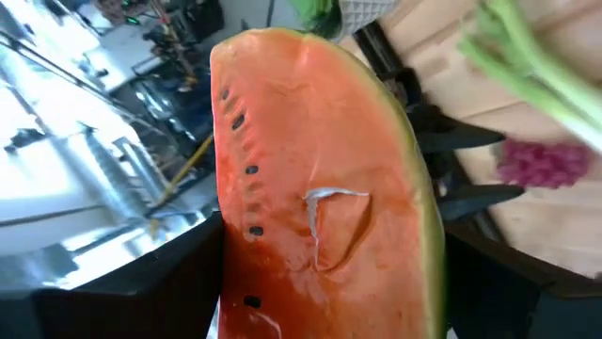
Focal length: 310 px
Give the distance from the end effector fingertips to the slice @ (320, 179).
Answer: 32 mm.
